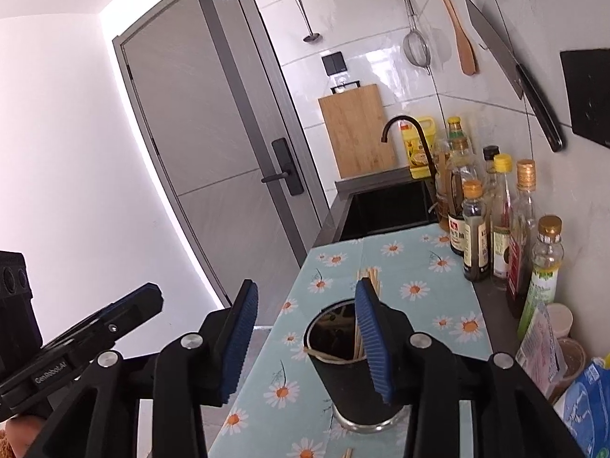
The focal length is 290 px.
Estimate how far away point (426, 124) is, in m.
1.025
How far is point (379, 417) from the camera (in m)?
0.297
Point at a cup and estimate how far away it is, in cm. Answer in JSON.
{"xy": [354, 393], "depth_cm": 27.5}
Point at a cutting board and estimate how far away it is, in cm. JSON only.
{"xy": [356, 130], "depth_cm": 114.1}
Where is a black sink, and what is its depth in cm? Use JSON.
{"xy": [387, 210], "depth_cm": 117.5}
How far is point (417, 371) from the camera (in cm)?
7.1
